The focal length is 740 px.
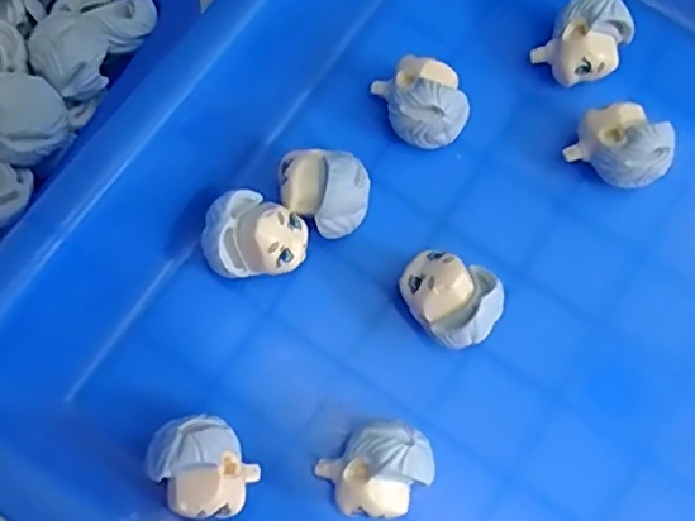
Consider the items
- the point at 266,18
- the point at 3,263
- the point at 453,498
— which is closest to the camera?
the point at 3,263

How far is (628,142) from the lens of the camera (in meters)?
0.21

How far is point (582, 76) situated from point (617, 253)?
0.06 metres

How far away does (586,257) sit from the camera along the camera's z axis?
227 millimetres

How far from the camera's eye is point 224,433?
0.612ft

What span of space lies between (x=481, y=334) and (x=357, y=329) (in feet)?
0.12

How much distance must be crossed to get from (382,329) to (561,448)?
2.39 inches

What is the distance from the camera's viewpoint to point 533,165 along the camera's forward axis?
234 millimetres

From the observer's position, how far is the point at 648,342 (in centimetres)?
22.0

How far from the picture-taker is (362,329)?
21.7 cm

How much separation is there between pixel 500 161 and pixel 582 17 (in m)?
0.05

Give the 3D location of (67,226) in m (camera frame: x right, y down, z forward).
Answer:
(-0.061, -0.007, 0.159)

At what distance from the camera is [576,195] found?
9.12 inches

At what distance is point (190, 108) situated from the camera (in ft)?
0.57

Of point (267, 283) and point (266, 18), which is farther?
point (267, 283)

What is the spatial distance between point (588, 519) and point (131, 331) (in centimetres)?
13.8

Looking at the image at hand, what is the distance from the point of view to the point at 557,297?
22.3 cm

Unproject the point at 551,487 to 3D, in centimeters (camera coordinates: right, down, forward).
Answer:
(5.7, 6.4, 20.8)

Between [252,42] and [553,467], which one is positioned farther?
[553,467]

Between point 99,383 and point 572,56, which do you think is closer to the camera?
point 99,383

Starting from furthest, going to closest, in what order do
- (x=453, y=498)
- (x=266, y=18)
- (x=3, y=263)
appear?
(x=453, y=498)
(x=266, y=18)
(x=3, y=263)

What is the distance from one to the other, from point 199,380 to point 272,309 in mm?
29

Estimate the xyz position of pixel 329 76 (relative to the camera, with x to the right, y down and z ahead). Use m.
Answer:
(-0.006, -0.059, 0.236)
